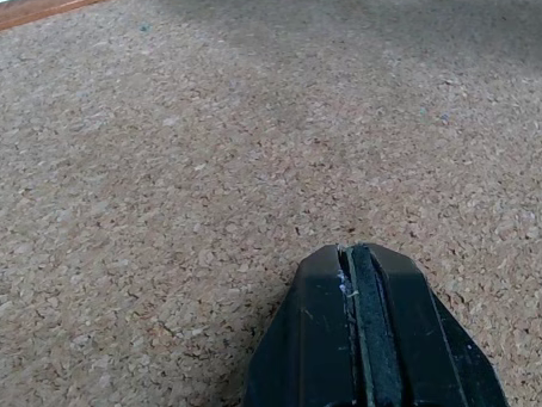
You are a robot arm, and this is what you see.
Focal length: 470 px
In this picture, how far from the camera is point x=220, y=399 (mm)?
Around 89 mm.

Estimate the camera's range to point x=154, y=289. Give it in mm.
Maybe 107 mm.

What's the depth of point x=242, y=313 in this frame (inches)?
It's about 4.0 in away.

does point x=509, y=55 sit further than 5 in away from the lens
Yes.

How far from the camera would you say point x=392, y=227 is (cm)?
11.9 cm or so.

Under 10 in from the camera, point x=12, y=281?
Yes.

